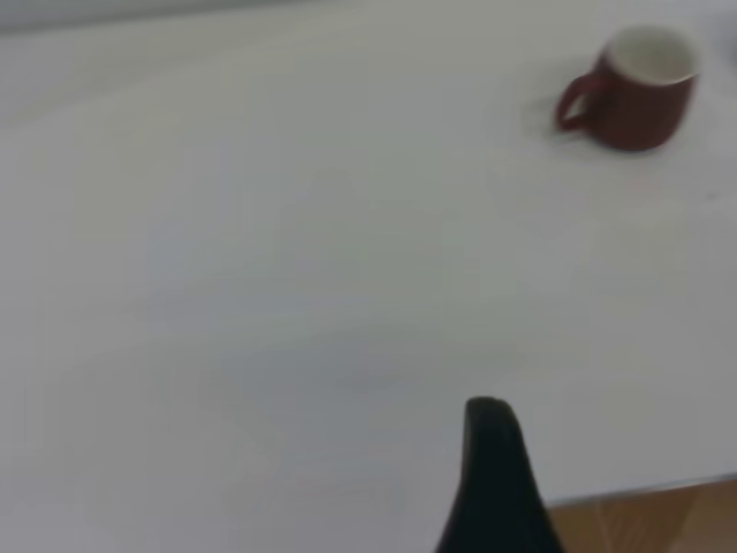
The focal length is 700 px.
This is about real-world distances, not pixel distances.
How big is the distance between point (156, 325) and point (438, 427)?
20.7 cm

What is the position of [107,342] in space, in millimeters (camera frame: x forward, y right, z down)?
(485, -183, 40)

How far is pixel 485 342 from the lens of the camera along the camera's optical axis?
48.6 centimetres

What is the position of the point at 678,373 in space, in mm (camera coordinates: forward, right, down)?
(476, 202, 60)

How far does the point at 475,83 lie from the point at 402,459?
0.34 meters

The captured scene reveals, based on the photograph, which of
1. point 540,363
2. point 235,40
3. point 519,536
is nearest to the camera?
point 519,536

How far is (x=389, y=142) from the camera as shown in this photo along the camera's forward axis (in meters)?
0.58

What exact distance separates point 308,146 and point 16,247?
0.764ft

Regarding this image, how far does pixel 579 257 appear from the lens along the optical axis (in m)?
0.53

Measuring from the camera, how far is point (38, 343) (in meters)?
0.48

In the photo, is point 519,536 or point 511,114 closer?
point 519,536

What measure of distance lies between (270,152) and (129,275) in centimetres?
15.1

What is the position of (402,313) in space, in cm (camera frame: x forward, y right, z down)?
(49.8, 1.8, 2.1)

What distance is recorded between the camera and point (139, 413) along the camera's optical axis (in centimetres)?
45.8

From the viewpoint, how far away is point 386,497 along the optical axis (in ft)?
1.41

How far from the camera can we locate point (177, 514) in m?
0.42

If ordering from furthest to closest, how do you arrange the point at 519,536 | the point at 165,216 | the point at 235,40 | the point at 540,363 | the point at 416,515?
1. the point at 235,40
2. the point at 165,216
3. the point at 540,363
4. the point at 416,515
5. the point at 519,536

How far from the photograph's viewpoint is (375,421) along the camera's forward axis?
1.494 ft

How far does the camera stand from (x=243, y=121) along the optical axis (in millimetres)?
595

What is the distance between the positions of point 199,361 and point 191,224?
117mm

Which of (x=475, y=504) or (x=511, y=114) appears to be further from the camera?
(x=511, y=114)

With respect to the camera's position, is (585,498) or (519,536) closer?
(519,536)

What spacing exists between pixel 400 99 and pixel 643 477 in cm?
35.8
